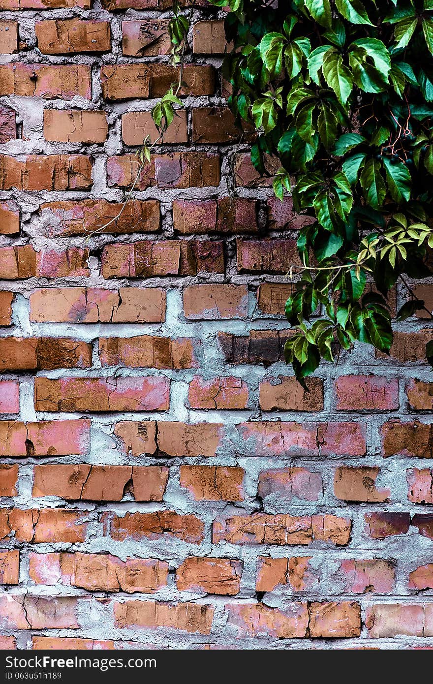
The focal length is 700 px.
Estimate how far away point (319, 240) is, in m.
1.14
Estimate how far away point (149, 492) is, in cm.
136.9
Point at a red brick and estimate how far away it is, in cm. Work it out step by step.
Position in the image: (98, 572)
Edge pixels: (30, 568), (167, 577)
Apparent span = √((167 - 30)² + (577 - 568)²) = 137 px
Real span ≈ 26.8 cm
Depth = focal length · real span / apparent span = 700 · 26.8 / 137 = 136.9 cm
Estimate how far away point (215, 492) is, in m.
1.36
